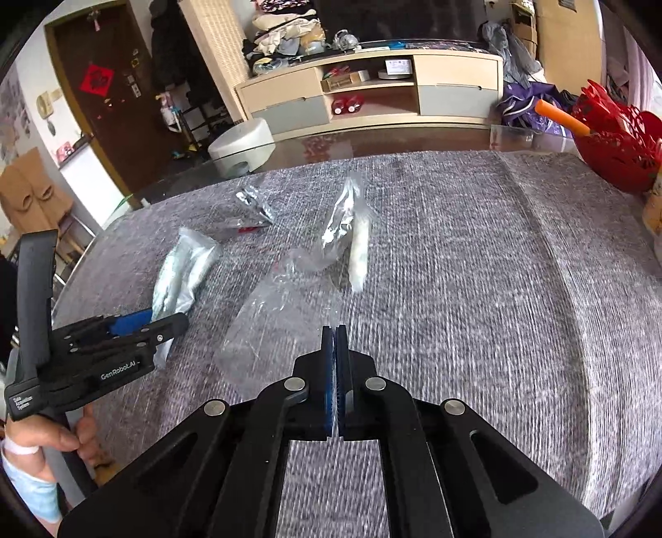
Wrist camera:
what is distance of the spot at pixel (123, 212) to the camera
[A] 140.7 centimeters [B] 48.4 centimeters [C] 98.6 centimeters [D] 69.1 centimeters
B
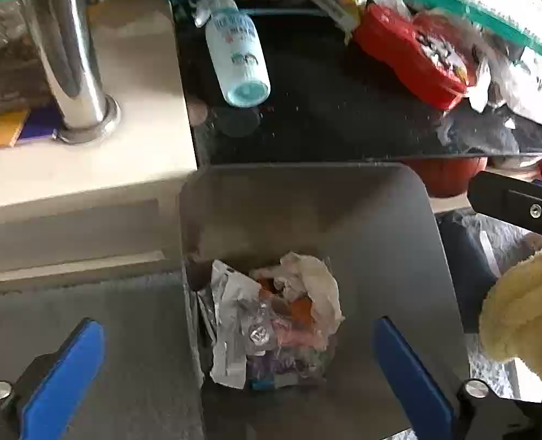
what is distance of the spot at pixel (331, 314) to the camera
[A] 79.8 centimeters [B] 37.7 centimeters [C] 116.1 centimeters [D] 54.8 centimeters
B
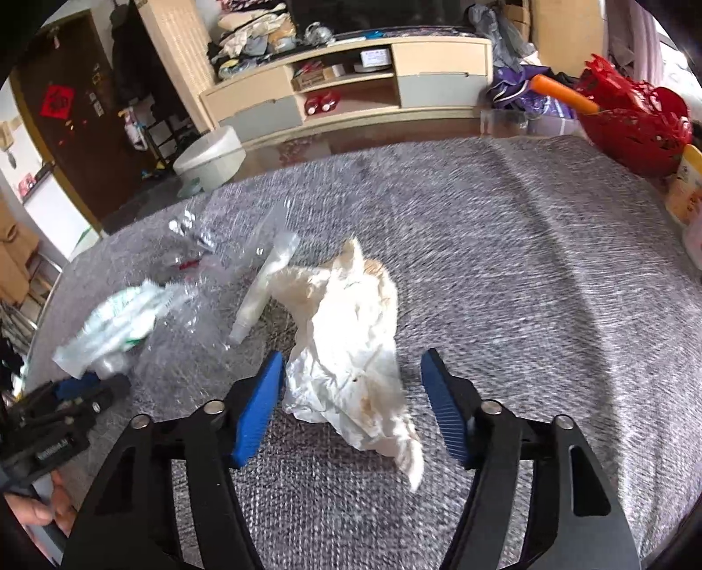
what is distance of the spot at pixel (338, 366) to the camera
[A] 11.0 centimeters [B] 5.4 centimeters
A
